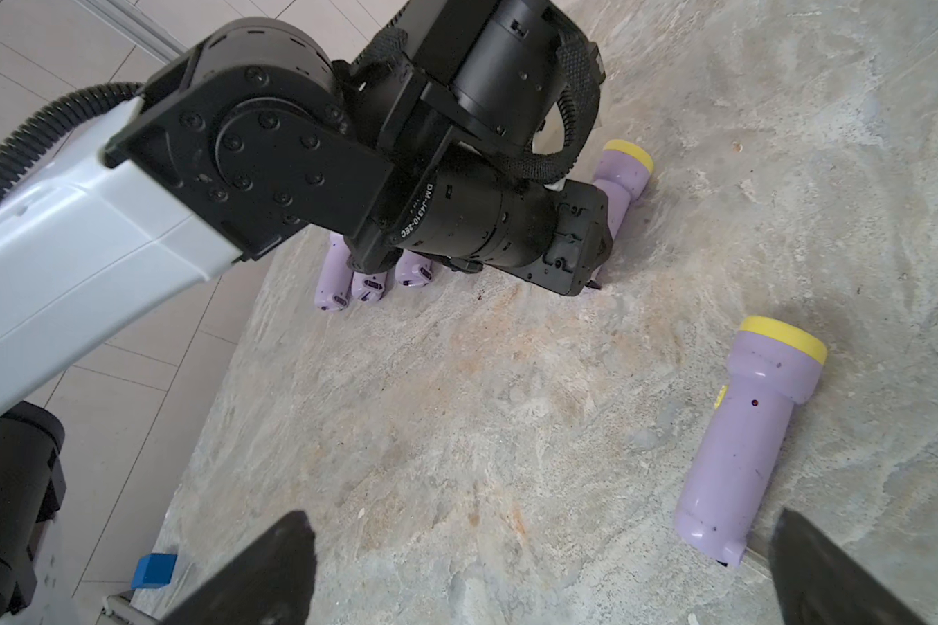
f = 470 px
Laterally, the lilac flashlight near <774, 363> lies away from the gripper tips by 128 millimetres to the right.
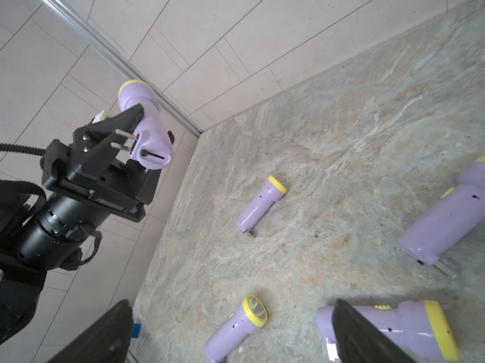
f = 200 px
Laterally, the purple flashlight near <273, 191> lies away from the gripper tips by 84 millimetres to the right.
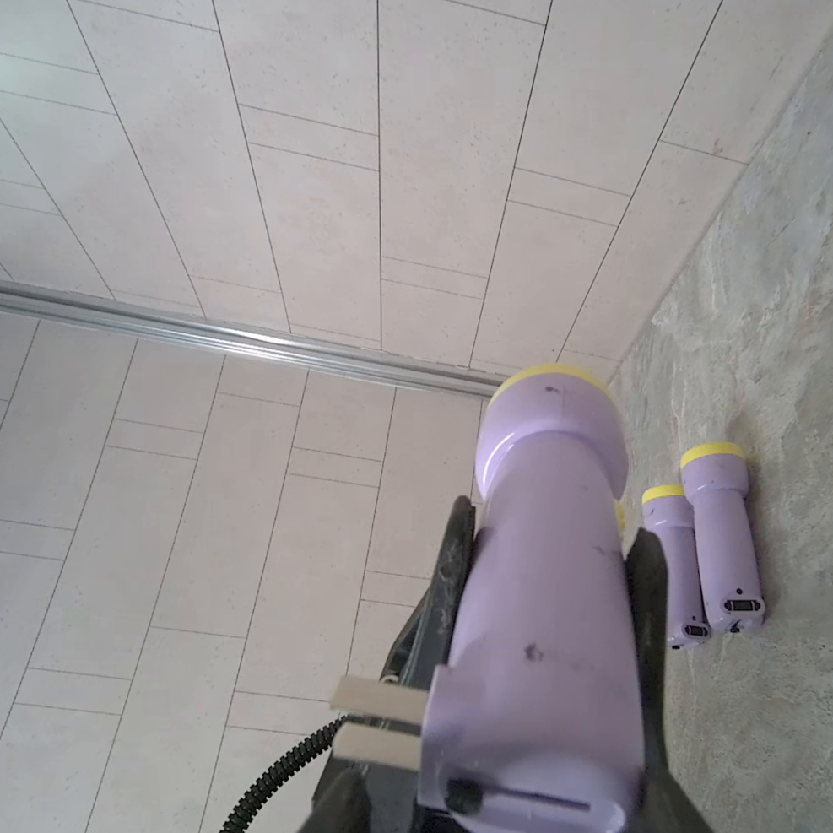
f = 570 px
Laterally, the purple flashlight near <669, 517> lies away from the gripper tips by 141 millimetres to the right.
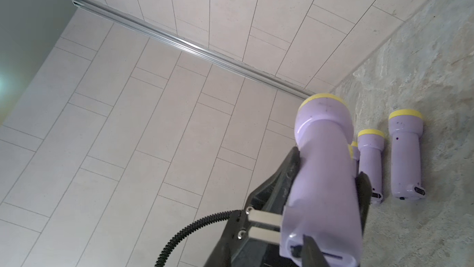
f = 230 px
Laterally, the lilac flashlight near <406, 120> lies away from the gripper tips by 215 millimetres to the right.
